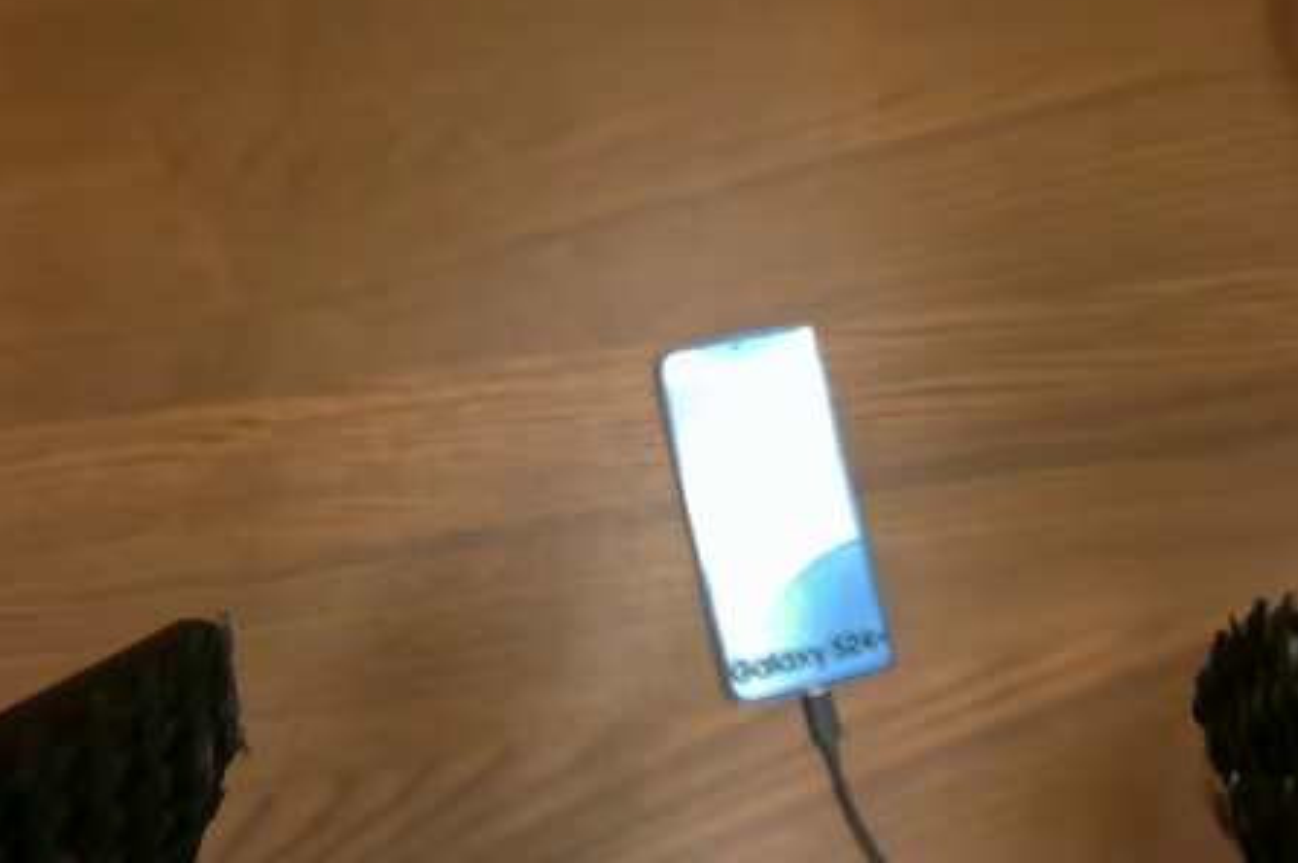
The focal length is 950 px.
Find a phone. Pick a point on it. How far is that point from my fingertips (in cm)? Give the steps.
Where the fingertips would meet: at (684, 674), depth ≈ 9.5 cm
Phone: at (771, 514), depth ≈ 42.4 cm
Ahead = object depth − fingertip depth = 42.4 − 9.5 = 32.9 cm
Right of the fingertips ≈ 3.6 cm
Down from the fingertips ≈ 4.4 cm
Total distance = √(ahead² + right² + down²) = √(32.9² + 3.6² + 4.4²) = 33.4 cm
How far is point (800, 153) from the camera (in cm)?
48.0
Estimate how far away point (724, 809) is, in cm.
39.7
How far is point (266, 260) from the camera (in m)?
0.431
